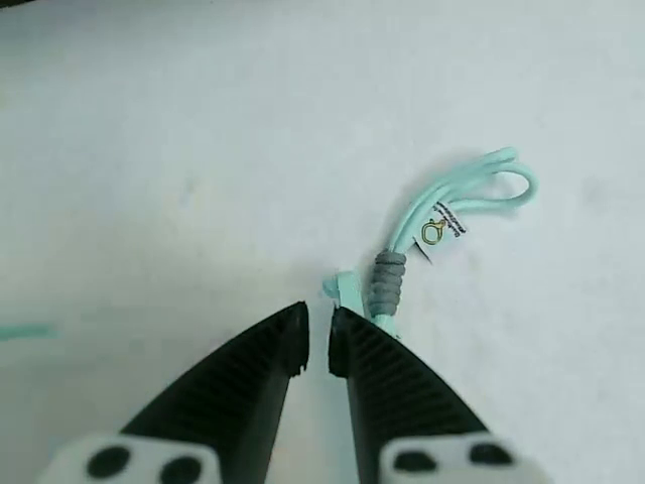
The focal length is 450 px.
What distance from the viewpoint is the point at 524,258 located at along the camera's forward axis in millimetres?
249

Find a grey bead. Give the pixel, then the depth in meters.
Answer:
(390, 277), 0.239 meters

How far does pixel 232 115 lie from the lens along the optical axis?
0.924ft

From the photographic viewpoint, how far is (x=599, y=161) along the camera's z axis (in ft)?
0.850

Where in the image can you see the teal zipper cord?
(460, 197)

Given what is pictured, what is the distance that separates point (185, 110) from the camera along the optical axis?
285 mm

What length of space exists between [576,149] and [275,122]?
177mm

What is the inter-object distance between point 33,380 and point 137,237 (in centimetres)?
9.6

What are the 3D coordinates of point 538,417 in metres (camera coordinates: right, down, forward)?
(0.103, 0.088, 0.229)

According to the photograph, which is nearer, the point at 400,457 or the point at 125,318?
the point at 400,457

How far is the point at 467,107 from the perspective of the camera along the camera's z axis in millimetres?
273

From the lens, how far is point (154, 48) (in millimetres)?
296

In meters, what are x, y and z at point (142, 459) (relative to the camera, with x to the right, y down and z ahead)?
(-0.030, 0.034, 0.072)

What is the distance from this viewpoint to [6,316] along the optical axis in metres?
0.262

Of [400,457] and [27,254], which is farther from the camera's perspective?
[27,254]

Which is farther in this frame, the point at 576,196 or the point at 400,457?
the point at 576,196

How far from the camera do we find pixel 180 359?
25.0 cm

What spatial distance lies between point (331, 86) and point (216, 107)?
2.86 inches

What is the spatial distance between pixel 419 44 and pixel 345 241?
13.4 cm
